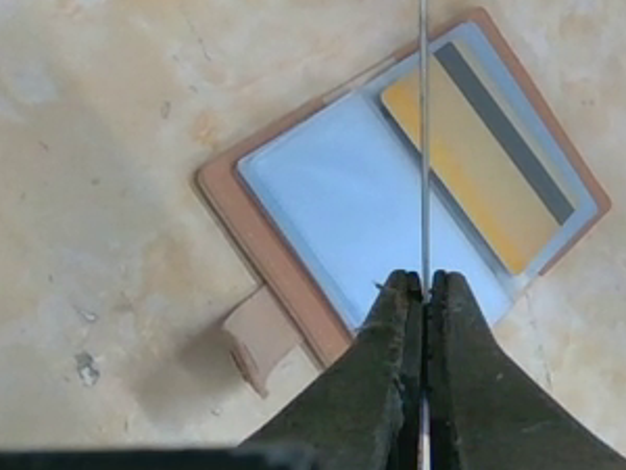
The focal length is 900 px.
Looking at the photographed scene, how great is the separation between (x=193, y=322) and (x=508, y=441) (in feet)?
0.678

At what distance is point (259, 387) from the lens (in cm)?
27.4

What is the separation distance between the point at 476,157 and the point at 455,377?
25.8cm

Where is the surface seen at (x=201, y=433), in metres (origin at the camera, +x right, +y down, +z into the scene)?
(-0.031, 0.057, 0.270)

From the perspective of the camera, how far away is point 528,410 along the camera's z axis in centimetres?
8.8

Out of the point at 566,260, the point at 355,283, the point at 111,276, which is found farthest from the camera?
the point at 566,260

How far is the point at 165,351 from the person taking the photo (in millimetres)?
272

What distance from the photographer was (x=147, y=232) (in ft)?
0.920

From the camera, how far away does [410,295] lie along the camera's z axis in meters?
0.131

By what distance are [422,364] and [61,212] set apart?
0.187 m

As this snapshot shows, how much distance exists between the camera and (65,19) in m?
0.288

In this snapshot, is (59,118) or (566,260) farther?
(566,260)

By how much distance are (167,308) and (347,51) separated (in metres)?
0.124

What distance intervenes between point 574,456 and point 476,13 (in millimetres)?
325

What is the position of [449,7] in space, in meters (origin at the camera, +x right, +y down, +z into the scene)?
(0.059, -0.097, 0.375)

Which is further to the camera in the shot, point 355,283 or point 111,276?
point 355,283

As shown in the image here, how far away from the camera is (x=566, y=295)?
1.174 ft

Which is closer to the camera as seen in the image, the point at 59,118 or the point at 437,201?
the point at 59,118

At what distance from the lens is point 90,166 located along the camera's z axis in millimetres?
278

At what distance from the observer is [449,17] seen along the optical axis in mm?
374

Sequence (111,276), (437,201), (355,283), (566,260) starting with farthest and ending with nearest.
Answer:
1. (566,260)
2. (437,201)
3. (355,283)
4. (111,276)

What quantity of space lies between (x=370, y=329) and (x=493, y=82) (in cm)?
26.9

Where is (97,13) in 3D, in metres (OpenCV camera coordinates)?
(-0.068, -0.071, 0.293)
